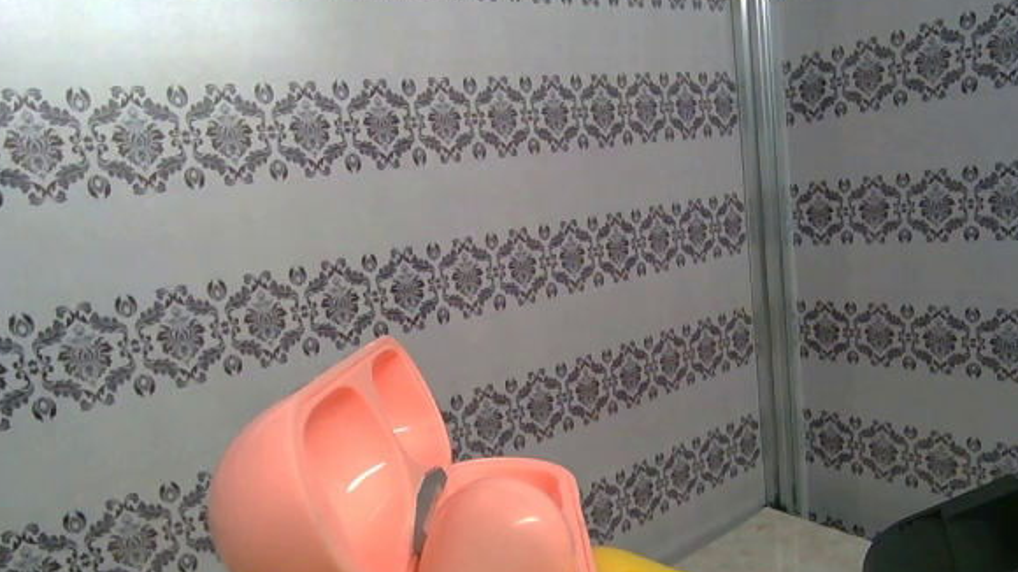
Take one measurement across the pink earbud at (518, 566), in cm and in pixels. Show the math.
Physical size ≈ 1.4 cm
Endpoints: (418, 566), (573, 566)
Apparent size = 573 - 418 = 155 px
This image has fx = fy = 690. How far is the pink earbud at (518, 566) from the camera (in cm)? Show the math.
Distance = focal length × physical size / apparent size = 690 × 1.4 / 155 = 6.2 cm
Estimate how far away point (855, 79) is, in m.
0.695
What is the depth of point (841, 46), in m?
0.700
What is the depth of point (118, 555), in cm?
47.0
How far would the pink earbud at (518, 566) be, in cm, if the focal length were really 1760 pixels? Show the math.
Distance = focal length × physical size / apparent size = 1760 × 1.4 / 155 = 15.9 cm
